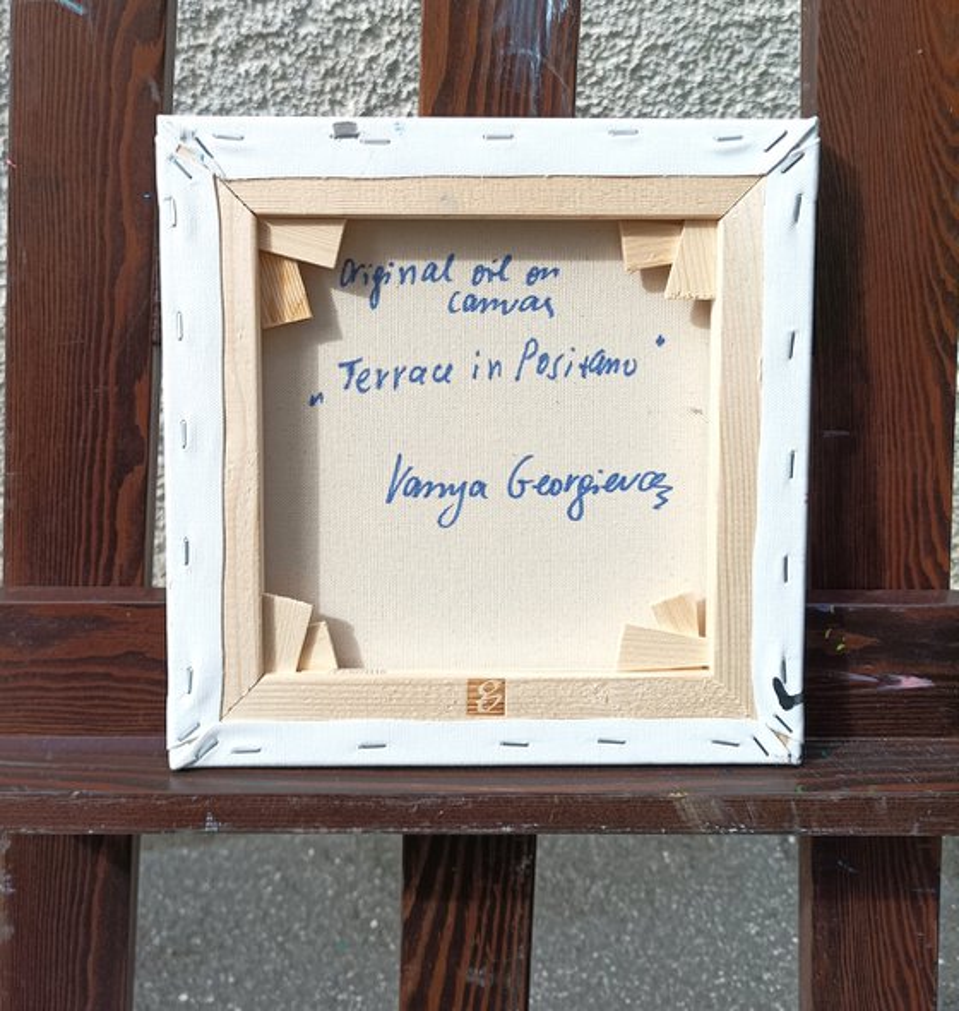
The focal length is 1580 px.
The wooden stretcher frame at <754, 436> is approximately 24.5 cm in width.
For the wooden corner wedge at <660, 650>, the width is 1.3 cm.
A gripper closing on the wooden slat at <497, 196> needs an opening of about 1.2 cm.
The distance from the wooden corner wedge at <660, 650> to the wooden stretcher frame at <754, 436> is 8.3 cm.
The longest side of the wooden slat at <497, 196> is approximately 18.0 cm.
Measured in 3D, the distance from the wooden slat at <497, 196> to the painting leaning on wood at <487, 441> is 8.6 cm.
